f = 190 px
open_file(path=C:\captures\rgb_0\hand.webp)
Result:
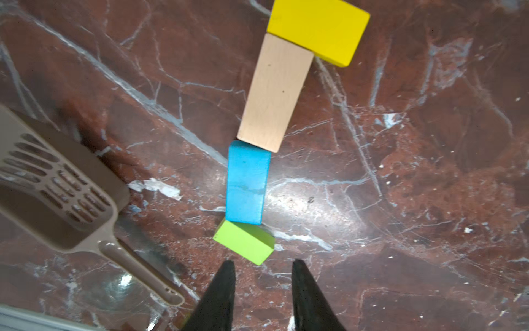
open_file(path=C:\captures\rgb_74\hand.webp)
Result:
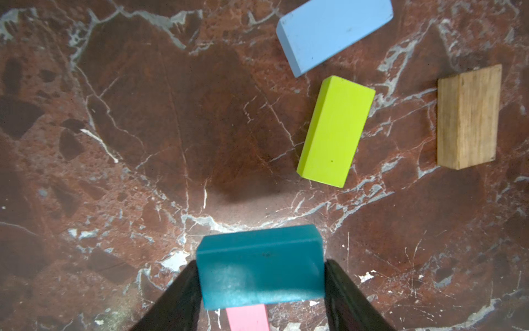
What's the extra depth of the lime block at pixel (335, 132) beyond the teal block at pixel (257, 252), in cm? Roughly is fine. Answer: Roughly 3 cm.
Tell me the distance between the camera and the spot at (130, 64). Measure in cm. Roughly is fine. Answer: Roughly 11 cm.
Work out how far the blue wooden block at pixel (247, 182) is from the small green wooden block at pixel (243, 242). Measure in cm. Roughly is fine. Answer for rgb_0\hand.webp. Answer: Roughly 6 cm.
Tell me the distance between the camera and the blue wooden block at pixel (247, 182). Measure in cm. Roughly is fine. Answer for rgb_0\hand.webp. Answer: Roughly 14 cm.
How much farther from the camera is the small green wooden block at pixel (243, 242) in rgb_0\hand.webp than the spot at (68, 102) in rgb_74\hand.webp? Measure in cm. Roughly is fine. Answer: 5 cm.
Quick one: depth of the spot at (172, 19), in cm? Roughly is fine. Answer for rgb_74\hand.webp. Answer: Roughly 11 cm.
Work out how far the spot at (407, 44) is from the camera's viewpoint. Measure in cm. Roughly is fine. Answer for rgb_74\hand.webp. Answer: Roughly 12 cm.
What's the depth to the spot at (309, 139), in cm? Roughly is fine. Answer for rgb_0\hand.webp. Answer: Roughly 14 cm.
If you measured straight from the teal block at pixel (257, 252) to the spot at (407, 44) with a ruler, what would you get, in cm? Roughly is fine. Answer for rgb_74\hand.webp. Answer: Roughly 16 cm.
